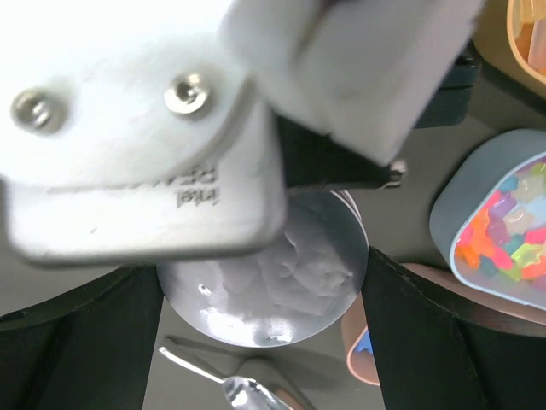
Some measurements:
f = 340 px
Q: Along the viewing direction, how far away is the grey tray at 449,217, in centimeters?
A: 20.8
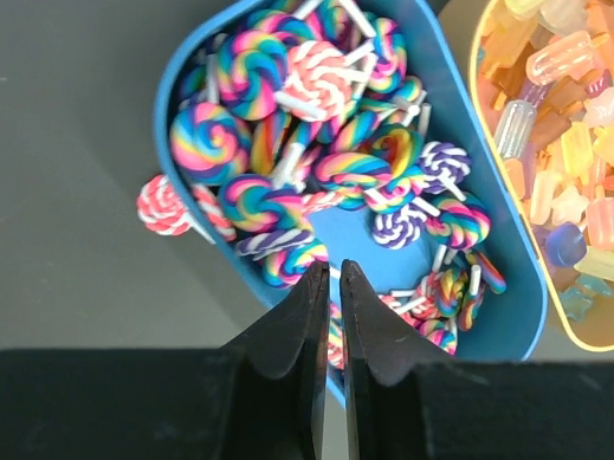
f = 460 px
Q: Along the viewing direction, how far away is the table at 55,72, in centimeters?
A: 16.0
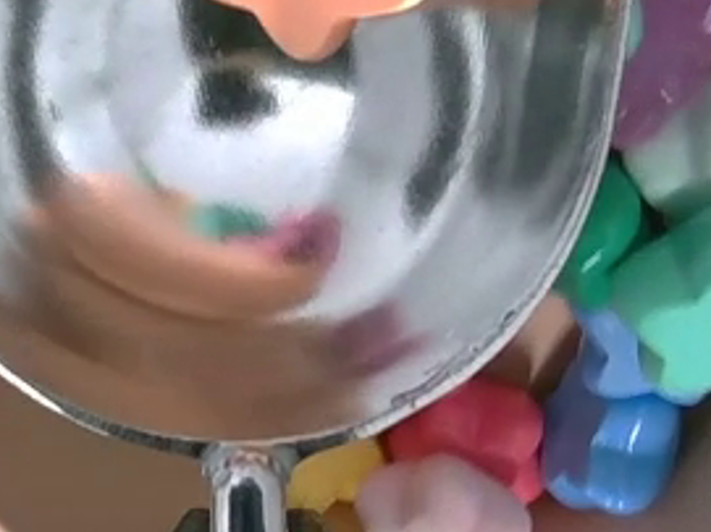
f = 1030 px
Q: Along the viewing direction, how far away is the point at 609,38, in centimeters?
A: 10.6
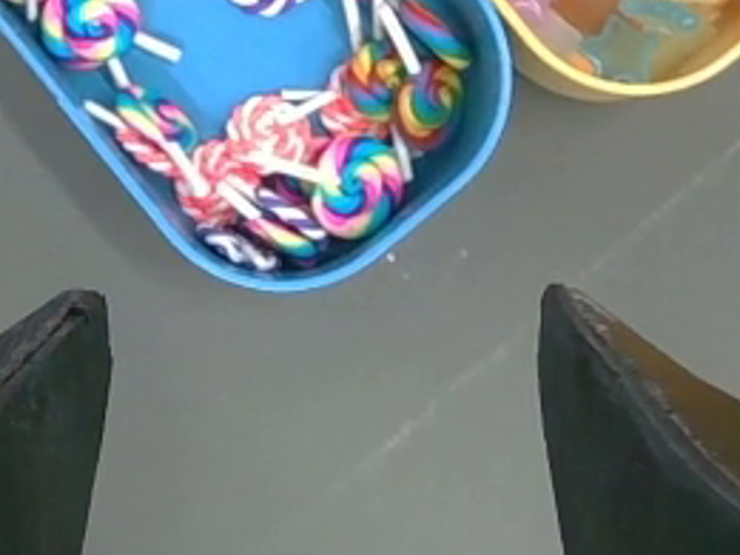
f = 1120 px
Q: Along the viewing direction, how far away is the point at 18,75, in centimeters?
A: 31.5
